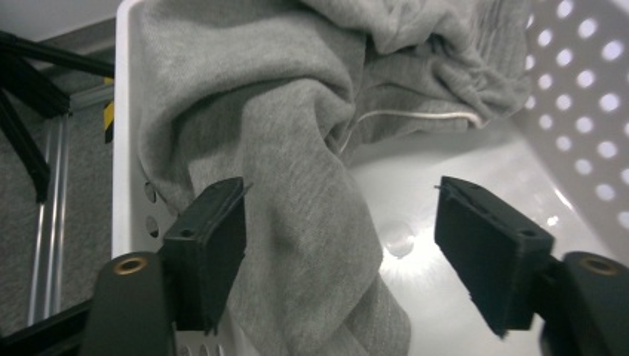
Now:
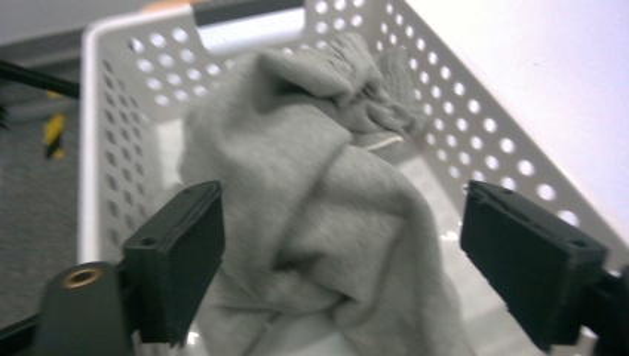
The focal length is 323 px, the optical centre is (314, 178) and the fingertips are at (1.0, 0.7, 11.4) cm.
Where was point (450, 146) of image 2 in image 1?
[580, 132]
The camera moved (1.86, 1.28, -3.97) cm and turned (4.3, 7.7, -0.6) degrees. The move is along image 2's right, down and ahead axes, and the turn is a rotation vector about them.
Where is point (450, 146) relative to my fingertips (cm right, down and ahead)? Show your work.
Same point in image 1: (580, 132)
Lens distortion: small
With the camera's turn undone = (580, 132) rotated by (-4.3, -7.7, 0.6) degrees = (513, 162)
Shift in x = 513 − 450 = 63 px
Pixels from centre = 513 − 314 = 199 px
Depth = (focal length × move right − pixels from centre × move ahead) ÷ shift = (323 × 1.86 − 199 × (-3.97)) ÷ 63 = (600.78 − (-790.03)) ÷ 63 = 1390.81 ÷ 63 = 22.1 cm
Right of the camera = (x − centre x) × depth ÷ focal length = (450 − 314) × 22.1 ÷ 323 = 9.3 cm
Down from the camera = (y − centre y) × depth ÷ focal length = (146 − 178) × 22.1 ÷ 323 = -2.2 cm
Offset = (right, down, depth) − fingertips = (9.3, -2.2, 22.1) − (1.0, 0.7, 11.4) = (8.3, -2.9, 10.7) cm
Would closing now pinch that exact spot? no
